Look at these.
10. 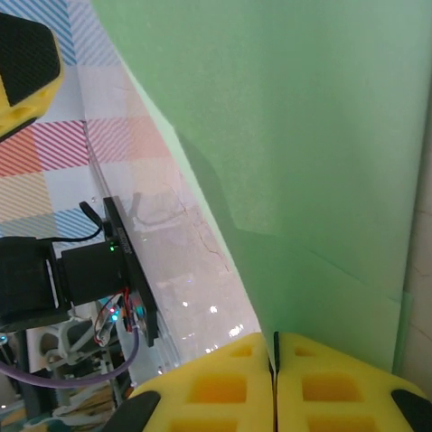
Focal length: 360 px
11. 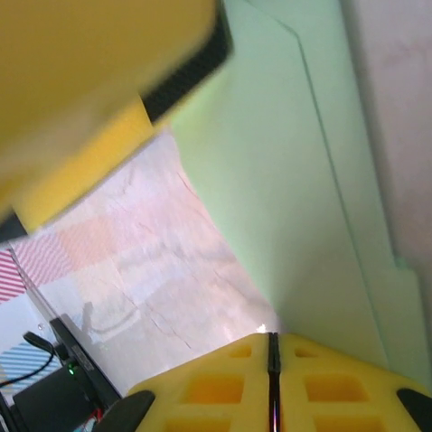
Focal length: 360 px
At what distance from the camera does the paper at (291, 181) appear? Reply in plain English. 7.1 centimeters.
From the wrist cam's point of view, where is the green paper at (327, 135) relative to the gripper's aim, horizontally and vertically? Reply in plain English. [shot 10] Correction is 1.0 centimeters to the right and 5.6 centimeters up.
